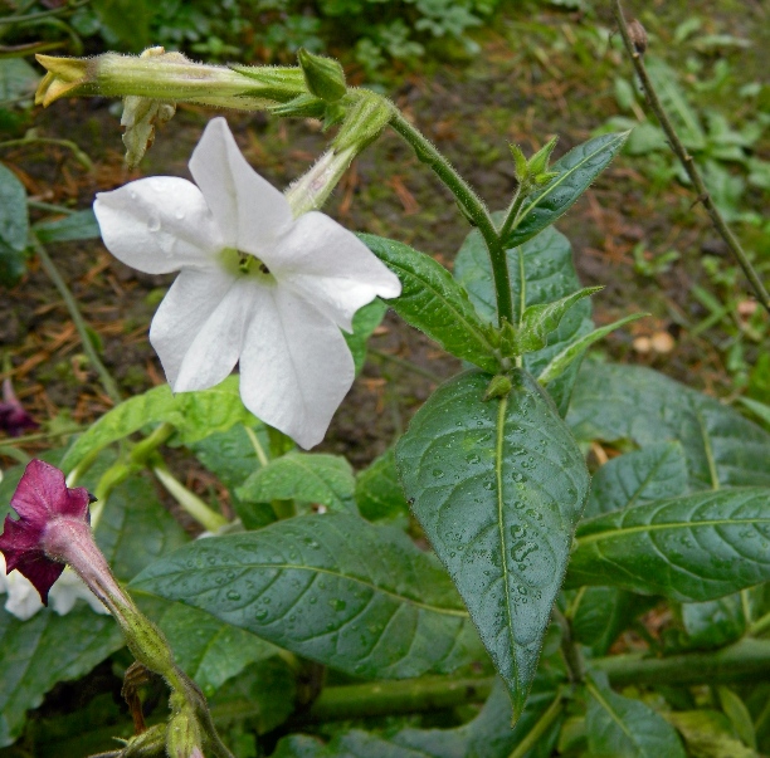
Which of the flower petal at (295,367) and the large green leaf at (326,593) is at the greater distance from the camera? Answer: The large green leaf is the farther one.
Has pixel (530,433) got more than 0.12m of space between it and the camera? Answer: Yes.
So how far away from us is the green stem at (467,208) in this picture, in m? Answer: Maybe 0.244m.
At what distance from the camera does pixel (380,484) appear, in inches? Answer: It's roughly 12.9in from the lens.
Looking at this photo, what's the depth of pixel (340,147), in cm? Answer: Around 22.8cm.
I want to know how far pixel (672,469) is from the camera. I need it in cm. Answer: 32.4cm.
